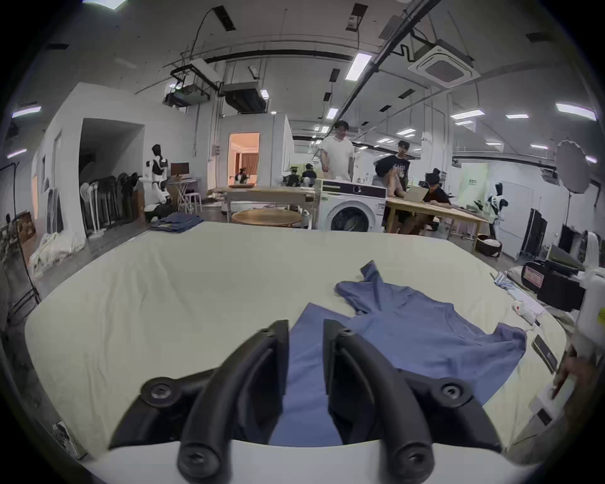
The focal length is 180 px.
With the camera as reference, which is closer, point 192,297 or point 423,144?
point 192,297

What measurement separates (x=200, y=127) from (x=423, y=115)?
26.825 feet

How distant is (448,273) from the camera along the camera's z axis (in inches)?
23.11

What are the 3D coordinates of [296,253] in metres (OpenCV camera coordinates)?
(-0.025, 0.043, 0.684)

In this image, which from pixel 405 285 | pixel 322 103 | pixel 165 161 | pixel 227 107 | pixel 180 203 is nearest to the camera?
pixel 405 285

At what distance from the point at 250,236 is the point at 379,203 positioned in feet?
3.771

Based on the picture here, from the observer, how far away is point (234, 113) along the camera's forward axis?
5152 millimetres

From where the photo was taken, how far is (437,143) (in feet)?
15.302

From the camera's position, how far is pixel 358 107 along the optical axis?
7.410 m

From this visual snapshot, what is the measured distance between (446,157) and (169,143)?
9.212 meters

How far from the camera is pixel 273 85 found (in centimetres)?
573.1

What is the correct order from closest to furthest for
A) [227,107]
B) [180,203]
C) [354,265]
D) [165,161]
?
1. [354,265]
2. [165,161]
3. [180,203]
4. [227,107]

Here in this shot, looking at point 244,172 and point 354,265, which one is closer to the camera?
point 354,265

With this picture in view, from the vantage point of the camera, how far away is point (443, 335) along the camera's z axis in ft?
0.955

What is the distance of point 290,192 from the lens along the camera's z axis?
1495 millimetres

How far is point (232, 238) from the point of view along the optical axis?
2.560 ft

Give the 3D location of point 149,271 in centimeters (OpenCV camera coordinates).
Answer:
(-48.4, 9.3, 42.7)

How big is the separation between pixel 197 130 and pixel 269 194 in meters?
5.450

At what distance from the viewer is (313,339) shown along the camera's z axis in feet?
0.998

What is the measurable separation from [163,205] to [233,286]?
347.9cm

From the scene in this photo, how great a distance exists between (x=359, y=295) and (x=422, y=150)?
7.580 m

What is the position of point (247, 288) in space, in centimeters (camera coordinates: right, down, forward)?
(-14.4, 12.0, 44.2)

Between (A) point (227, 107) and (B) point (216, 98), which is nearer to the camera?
(B) point (216, 98)
